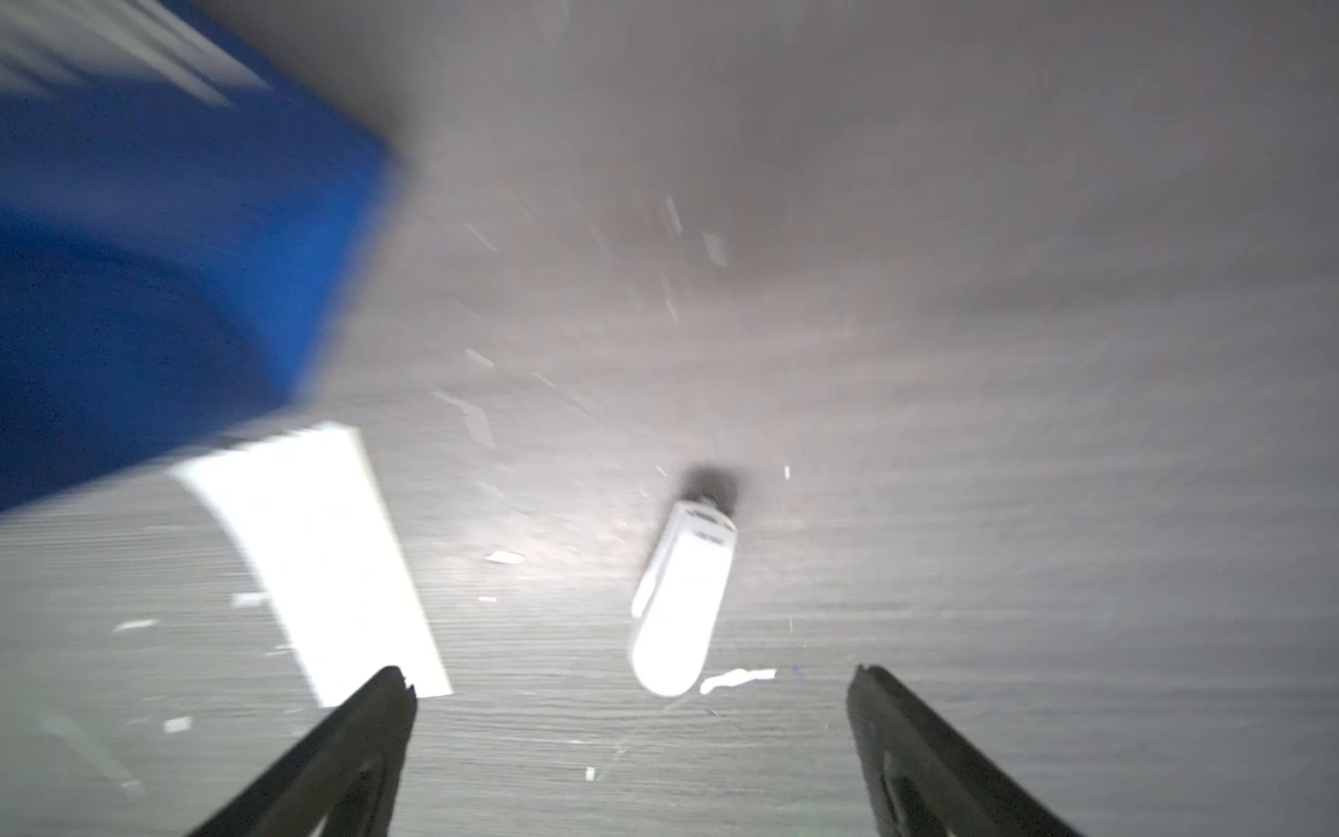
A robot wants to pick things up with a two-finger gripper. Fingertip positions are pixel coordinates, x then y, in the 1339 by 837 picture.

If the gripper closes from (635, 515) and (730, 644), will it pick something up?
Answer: Yes

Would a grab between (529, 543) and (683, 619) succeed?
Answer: No

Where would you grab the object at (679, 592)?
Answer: [[629, 558], [739, 601]]

